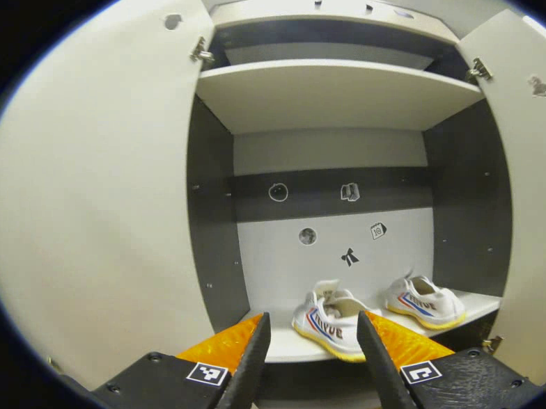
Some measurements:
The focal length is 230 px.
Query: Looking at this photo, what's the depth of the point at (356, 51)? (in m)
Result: Roughly 0.332 m
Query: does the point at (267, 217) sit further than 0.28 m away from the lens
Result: Yes
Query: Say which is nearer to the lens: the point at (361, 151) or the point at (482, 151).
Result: The point at (482, 151)
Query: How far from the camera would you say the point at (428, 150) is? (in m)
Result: Roughly 0.417 m
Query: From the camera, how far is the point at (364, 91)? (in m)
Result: Roughly 0.296 m
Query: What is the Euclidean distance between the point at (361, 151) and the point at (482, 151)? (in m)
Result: Roughly 0.288 m
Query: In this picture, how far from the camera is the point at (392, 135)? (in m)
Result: Roughly 0.476 m
